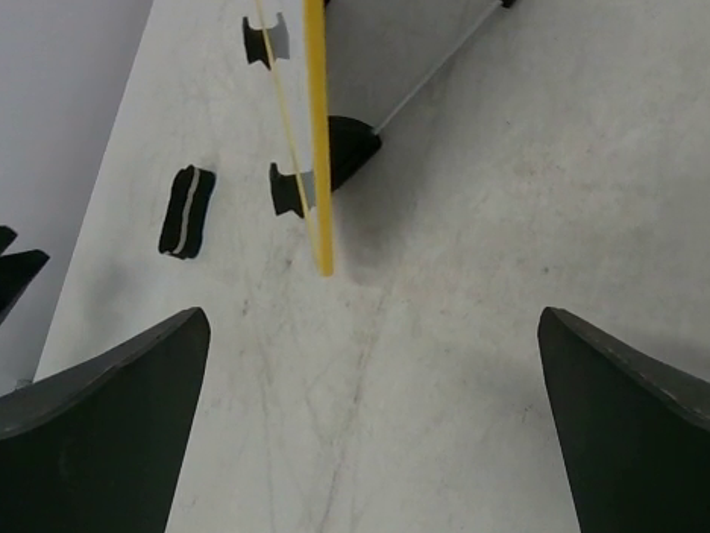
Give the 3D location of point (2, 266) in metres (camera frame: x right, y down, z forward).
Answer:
(-0.300, 0.000, 0.511)

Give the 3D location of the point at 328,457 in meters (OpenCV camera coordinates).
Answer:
(-0.013, 0.093, 0.289)

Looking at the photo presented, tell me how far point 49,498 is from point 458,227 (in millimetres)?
206

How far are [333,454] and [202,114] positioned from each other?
14.05 inches

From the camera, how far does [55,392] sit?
0.09 m

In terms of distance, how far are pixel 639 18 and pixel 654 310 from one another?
4.40 inches

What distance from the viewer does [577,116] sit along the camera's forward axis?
0.23 metres

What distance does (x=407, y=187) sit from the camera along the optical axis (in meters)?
0.29

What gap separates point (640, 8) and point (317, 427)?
235 millimetres

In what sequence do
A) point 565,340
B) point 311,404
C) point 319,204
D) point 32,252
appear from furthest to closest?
point 32,252, point 311,404, point 319,204, point 565,340

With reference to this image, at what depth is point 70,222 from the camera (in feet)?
2.61

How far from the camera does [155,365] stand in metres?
0.12

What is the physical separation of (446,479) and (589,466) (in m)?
0.12

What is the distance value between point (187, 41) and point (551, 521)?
584mm

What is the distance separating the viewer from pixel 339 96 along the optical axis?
364 mm

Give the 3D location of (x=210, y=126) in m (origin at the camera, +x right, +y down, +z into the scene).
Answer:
(-0.124, -0.120, 0.510)

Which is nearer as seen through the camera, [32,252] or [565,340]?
[565,340]

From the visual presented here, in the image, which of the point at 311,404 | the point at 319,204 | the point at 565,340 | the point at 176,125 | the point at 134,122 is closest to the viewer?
the point at 565,340

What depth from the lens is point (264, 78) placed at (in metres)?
0.45

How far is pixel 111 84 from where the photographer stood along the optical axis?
31.46 inches

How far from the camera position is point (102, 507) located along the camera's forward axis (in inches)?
3.79

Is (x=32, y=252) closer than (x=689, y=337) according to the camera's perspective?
No
